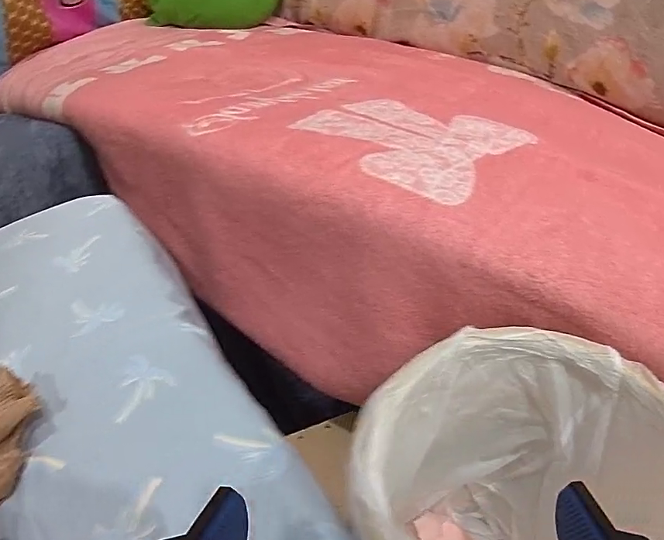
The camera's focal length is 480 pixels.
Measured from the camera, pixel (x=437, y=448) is 13.8 inches away.
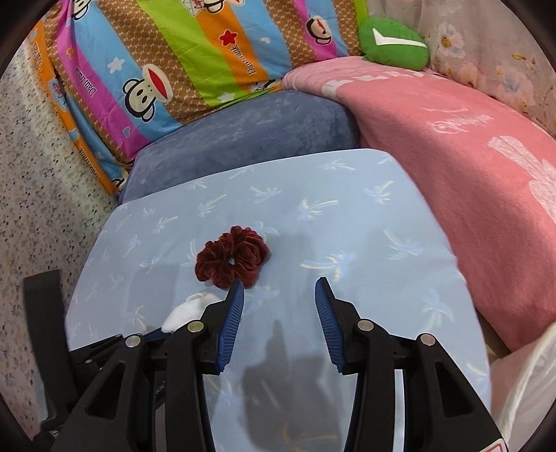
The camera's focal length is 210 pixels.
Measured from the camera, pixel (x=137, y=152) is 27.1 inches away.
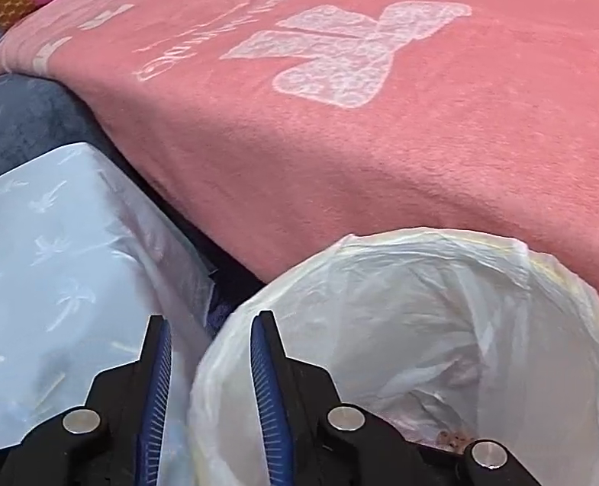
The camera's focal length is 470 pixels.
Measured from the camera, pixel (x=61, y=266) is 14.5 inches away.
